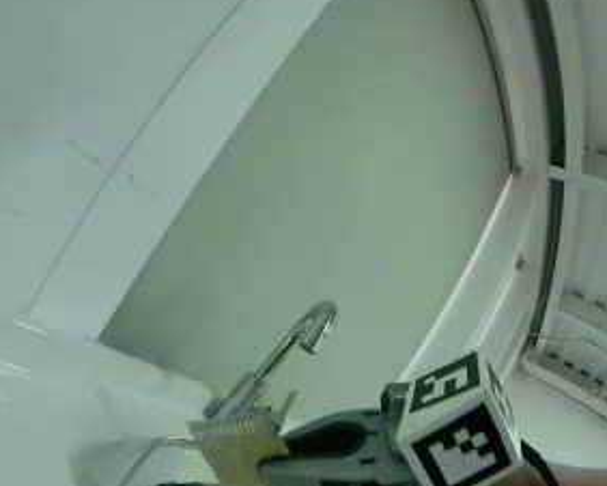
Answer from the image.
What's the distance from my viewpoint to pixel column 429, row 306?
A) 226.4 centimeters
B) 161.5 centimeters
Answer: B
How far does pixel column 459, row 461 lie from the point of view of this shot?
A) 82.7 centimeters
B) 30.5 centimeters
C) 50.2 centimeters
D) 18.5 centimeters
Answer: D
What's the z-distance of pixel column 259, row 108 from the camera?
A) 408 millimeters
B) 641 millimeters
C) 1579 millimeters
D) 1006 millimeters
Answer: B
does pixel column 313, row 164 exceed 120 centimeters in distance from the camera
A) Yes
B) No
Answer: B
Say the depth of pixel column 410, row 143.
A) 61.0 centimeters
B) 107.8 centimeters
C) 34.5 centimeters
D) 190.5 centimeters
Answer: B
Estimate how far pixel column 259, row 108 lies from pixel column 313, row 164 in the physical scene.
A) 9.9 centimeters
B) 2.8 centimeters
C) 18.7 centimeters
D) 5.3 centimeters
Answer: C
